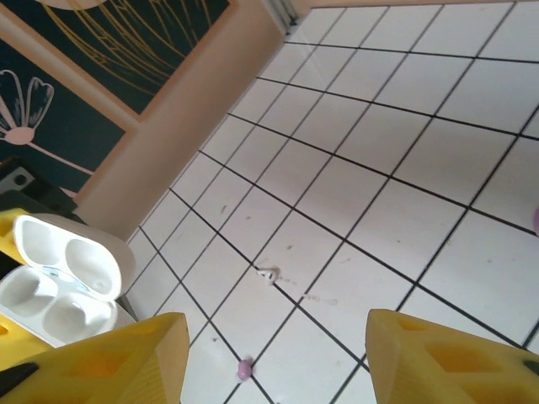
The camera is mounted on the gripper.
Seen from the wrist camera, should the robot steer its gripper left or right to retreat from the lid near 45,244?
Right
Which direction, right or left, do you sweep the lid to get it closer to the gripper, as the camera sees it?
Right
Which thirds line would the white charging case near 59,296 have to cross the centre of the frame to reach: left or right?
Right
